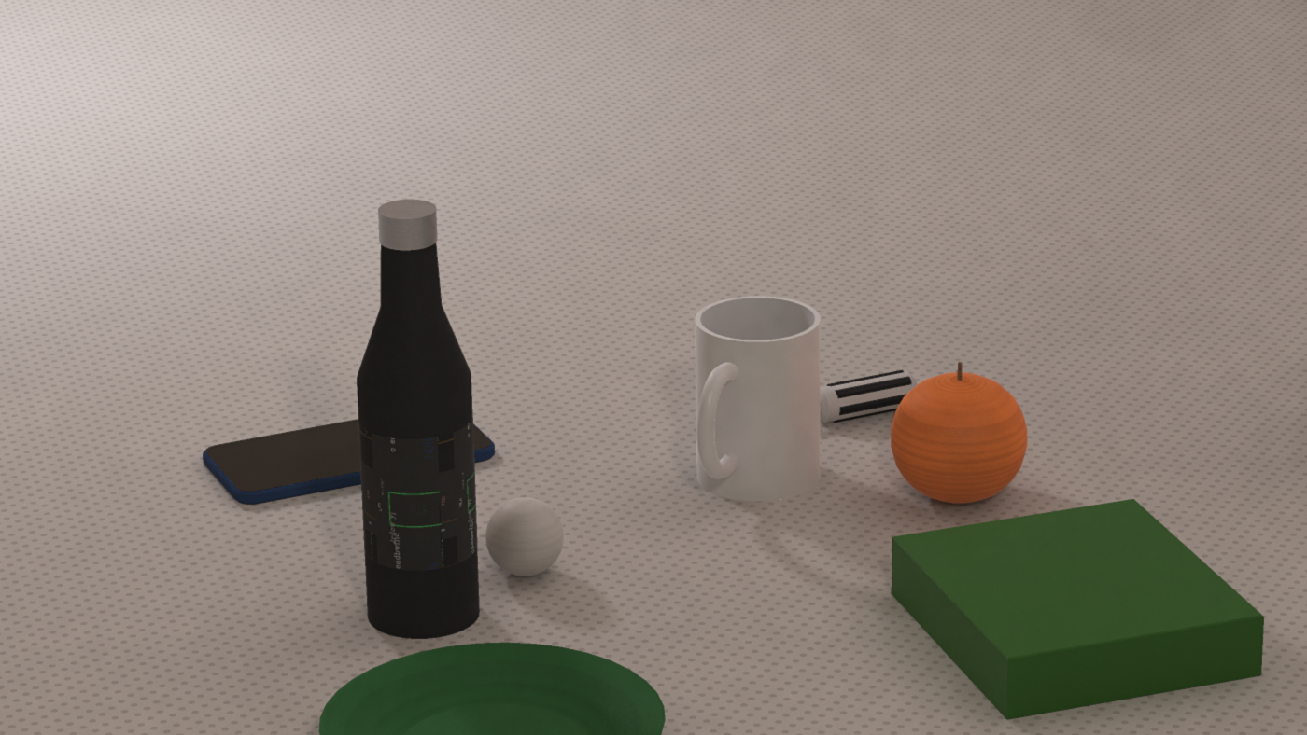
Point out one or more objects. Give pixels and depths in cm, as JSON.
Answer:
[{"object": "box", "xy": [1075, 608], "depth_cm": 207.9}, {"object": "ball", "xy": [525, 536], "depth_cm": 218.2}]

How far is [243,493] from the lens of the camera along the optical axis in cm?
229.9

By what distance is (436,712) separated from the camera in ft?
6.722

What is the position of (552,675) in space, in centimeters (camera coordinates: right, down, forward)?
(-5.2, 15.8, 206.6)

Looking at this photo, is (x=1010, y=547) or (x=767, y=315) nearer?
(x=1010, y=547)

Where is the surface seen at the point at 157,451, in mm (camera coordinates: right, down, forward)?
(-291, 50, 2374)

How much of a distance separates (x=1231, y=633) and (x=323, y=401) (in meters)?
0.632

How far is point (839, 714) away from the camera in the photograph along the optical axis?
2.050 metres

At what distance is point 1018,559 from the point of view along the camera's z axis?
2135 mm

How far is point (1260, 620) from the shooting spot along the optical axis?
2069 millimetres

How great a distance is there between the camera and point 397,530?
2.115 m

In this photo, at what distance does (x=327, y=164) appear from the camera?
284.1 cm

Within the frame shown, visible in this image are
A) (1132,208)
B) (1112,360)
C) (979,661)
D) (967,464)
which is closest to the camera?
(979,661)

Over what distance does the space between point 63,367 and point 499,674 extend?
1.764ft

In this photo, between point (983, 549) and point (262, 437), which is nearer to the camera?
point (983, 549)

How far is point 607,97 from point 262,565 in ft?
2.707

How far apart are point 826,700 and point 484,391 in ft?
1.506

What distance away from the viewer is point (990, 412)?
88.72 inches
